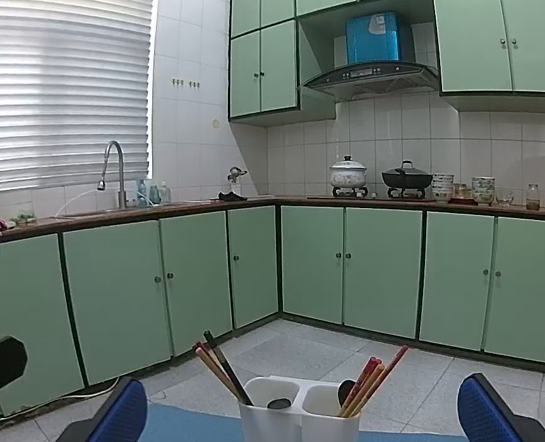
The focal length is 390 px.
the spot at pixel [264, 255] further than 1.4 m from cam
Answer in JSON.

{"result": true}

Need the farther of the spot at pixel [225, 169] and the spot at pixel [59, 188] from the camera. Answer in JSON.

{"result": "spot at pixel [225, 169]"}

What's the distance to the spot at pixel [53, 215] from the camera position (m)? Answer in JSON.

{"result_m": 1.86}

